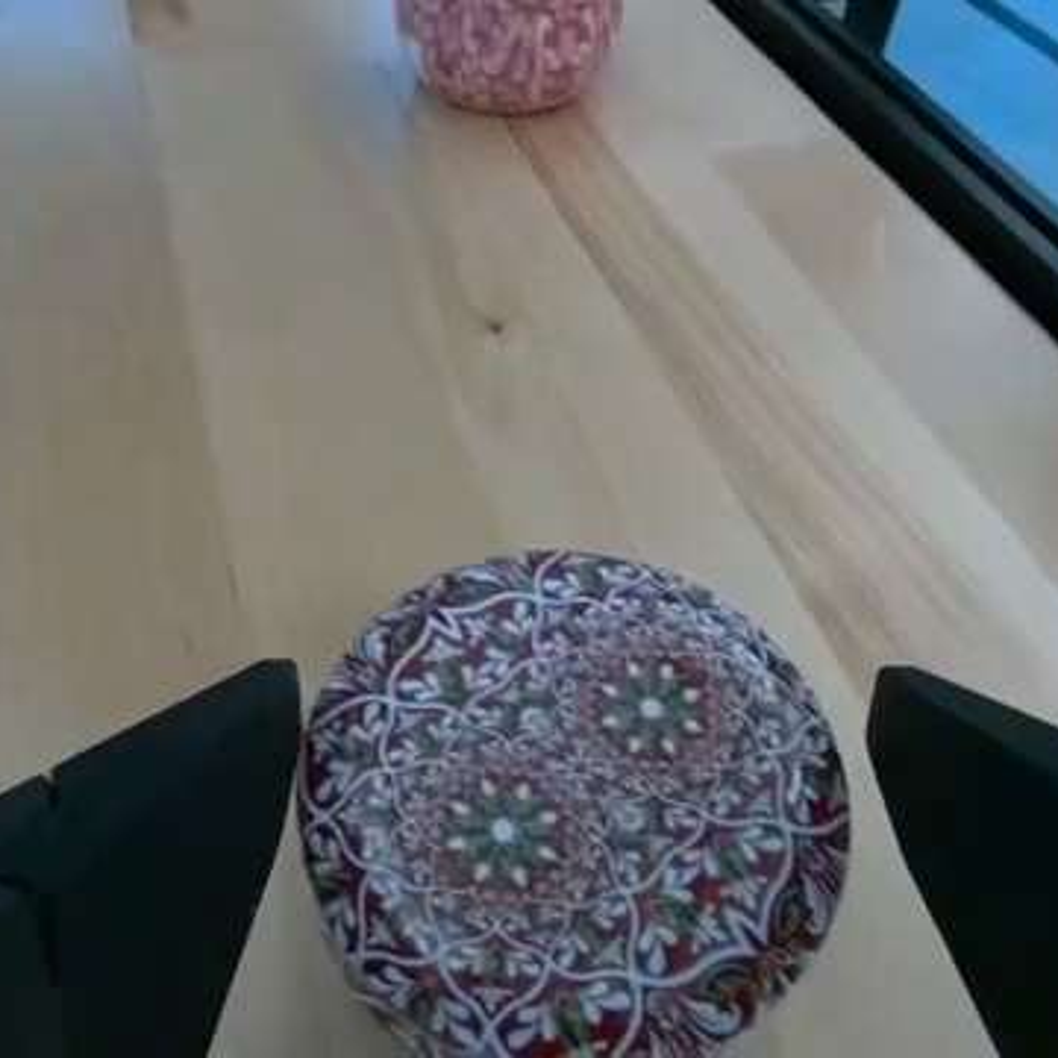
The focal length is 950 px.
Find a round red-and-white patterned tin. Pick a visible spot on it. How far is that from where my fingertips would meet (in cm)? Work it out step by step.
Where the fingertips would meet: at (581, 704), depth ≈ 11.0 cm
Round red-and-white patterned tin: at (574, 797), depth ≈ 10.5 cm
Forward = object depth - fingertip depth = 10.5 - 11.0 = -0.5 cm
Right of the fingertips ≈ -0.1 cm
Down from the fingertips ≈ 0.9 cm
Distance = √(forward² + right² + down²) = √((-0.5)² + (-0.1)² + 0.9²) = 1.0 cm
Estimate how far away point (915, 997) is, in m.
0.13
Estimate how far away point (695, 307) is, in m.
0.22
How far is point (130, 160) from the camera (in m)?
0.25
